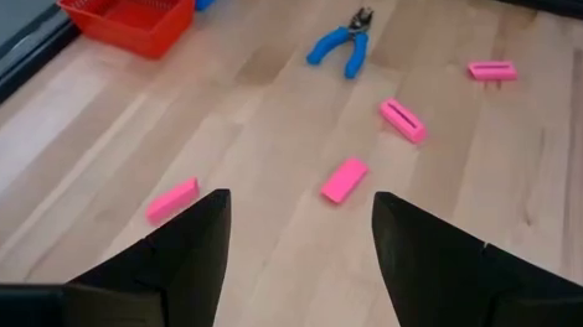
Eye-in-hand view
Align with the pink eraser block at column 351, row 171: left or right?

Right, that's it.

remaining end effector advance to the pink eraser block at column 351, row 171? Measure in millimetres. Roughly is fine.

Close to 276 mm.

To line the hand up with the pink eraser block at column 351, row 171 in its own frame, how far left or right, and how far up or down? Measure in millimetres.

Go 79 mm right and 116 mm down.

